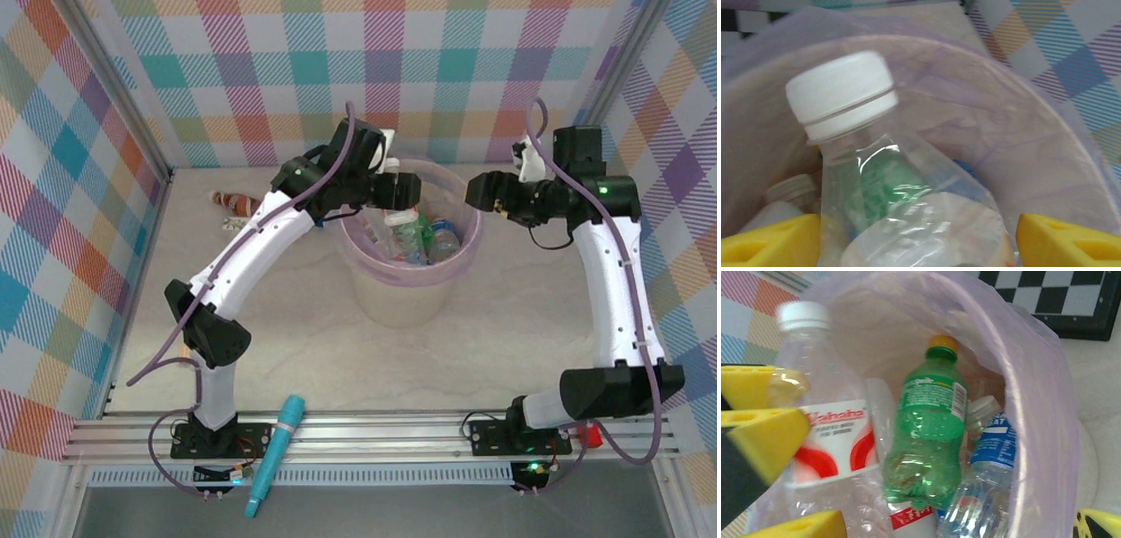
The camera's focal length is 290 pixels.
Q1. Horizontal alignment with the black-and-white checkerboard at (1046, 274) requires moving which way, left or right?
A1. Right

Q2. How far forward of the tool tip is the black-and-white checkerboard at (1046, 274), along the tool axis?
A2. 39.5 centimetres

